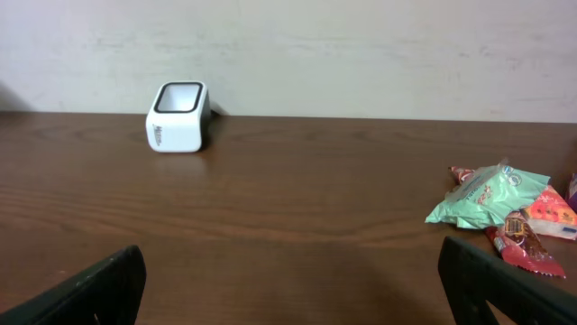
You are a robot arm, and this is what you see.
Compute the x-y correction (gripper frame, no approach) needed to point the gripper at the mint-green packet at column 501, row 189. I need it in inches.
right: 9.4, down: 3.6
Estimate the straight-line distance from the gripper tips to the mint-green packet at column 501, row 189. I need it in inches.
13.1
